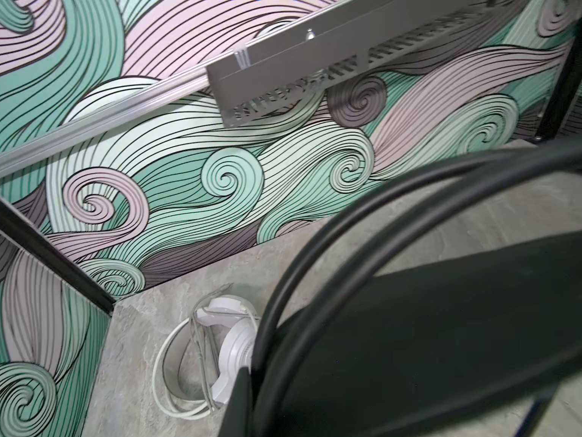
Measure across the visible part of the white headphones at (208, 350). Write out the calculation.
Real span ≈ 23.8 cm
Edge pixels: (168, 414), (242, 298)
Apparent span = sqrt((242 - 168)^2 + (414 - 298)^2) = 138 px
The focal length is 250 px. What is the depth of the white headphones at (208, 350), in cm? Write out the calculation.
Depth = focal length * real span / apparent span = 250 * 23.8 / 138 = 43.1 cm
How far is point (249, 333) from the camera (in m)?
0.417
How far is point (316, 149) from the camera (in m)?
0.580
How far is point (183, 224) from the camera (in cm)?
63.4
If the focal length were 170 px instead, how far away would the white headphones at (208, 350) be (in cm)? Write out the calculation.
Depth = focal length * real span / apparent span = 170 * 23.8 / 138 = 29.3 cm
